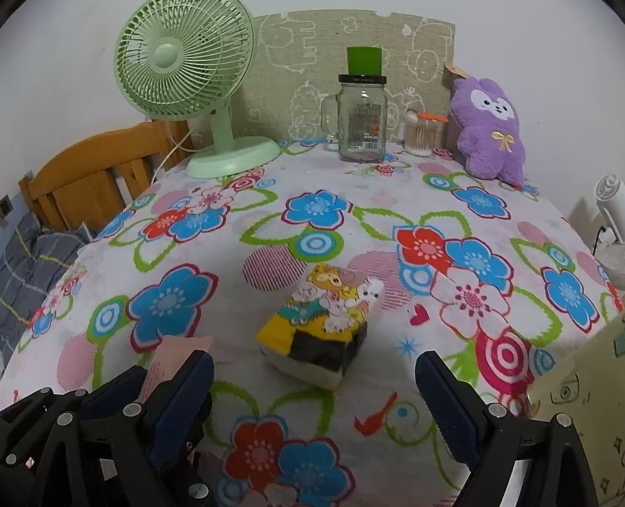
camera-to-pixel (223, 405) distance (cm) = 13
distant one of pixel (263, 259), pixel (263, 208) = pixel (263, 208)
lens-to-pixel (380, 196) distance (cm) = 31
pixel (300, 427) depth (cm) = 12
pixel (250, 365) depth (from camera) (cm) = 15
